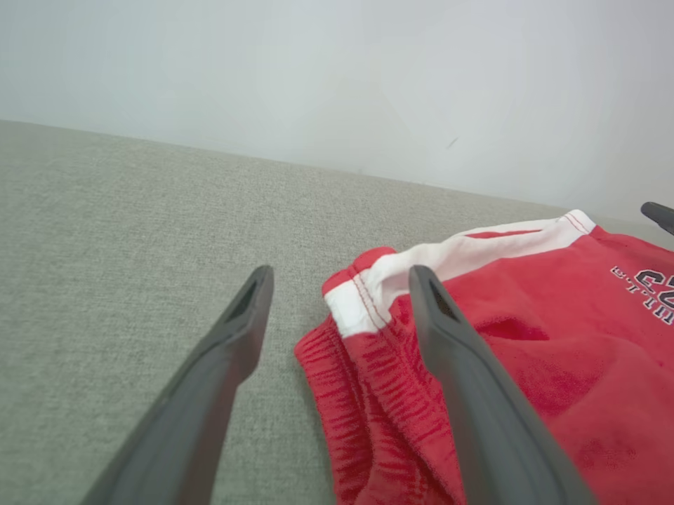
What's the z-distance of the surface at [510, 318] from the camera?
Depth: 13.1 cm.
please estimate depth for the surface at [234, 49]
Around 36.3 cm.
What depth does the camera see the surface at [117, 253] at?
Somewhere near 15.7 cm.
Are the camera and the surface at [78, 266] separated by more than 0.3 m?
No.
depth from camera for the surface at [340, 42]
It's about 37.1 cm away.
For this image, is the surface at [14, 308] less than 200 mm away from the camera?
Yes.
